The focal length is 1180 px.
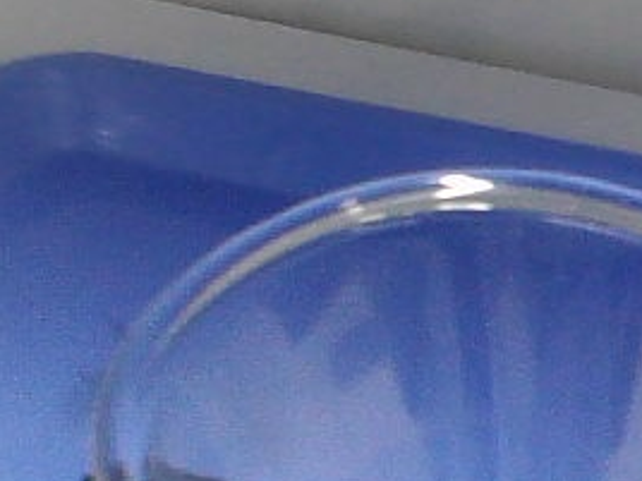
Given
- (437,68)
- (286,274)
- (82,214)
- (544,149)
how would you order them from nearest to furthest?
1. (286,274)
2. (544,149)
3. (82,214)
4. (437,68)

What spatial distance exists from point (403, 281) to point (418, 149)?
28.3 centimetres

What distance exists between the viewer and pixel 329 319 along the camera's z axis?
127 mm

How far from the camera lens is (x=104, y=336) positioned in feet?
1.226

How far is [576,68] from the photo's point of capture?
1.645 feet

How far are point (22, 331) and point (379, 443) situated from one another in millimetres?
266

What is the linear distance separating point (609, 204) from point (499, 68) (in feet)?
1.356

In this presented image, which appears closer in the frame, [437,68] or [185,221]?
[185,221]

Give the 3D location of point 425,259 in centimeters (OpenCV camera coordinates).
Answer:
(1.1, 0.2, 12.8)

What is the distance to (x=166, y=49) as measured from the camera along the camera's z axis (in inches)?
22.13

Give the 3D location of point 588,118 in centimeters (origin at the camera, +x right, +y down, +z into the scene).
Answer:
(11.1, -5.2, 48.5)

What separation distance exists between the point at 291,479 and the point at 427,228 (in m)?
0.030

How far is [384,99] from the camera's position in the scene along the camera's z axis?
0.504 metres

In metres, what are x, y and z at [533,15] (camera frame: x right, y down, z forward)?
(0.091, -0.097, 0.501)

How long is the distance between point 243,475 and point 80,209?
327 mm

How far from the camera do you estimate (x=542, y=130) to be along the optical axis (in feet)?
1.588

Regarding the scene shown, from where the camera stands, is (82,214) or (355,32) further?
(355,32)

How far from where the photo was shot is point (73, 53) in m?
0.456

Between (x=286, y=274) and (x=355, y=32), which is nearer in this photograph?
(x=286, y=274)

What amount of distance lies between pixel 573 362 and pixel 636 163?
0.882ft

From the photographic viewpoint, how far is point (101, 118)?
45.5 centimetres

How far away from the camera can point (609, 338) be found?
122mm

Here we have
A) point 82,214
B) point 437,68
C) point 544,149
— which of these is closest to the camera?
point 544,149
